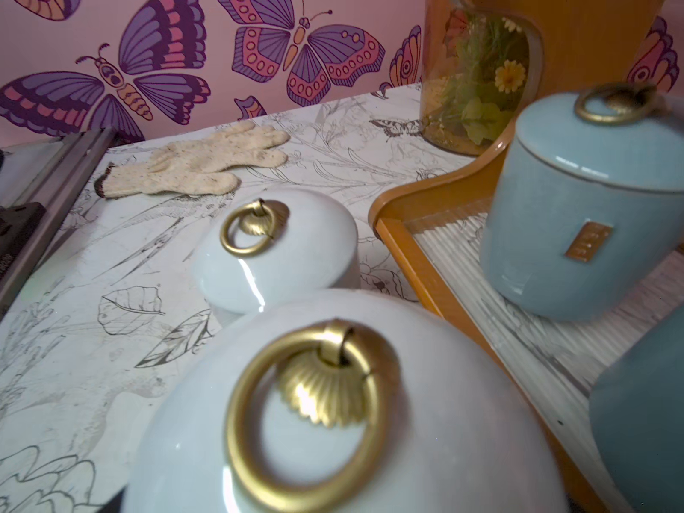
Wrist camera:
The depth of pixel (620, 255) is 12.4 centimetres.
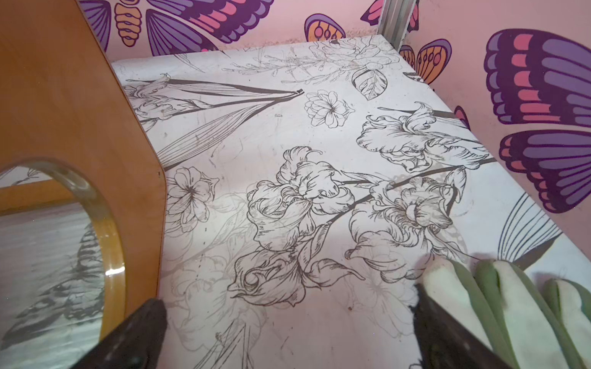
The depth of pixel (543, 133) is 25.8 centimetres.
